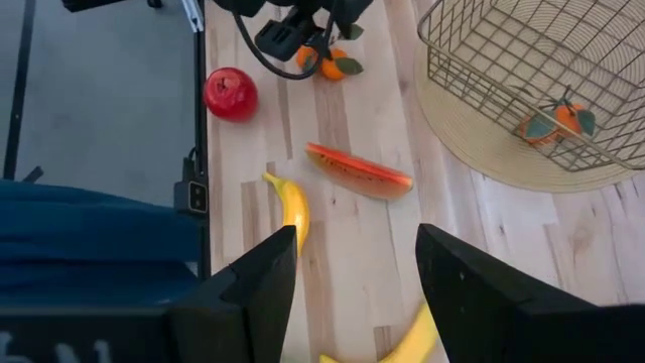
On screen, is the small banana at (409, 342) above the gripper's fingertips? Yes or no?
No
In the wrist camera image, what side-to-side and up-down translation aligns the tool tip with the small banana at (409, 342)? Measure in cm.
Right by 9.6 centimeters and down by 27.8 centimeters
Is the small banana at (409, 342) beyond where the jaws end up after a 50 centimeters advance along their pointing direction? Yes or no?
No
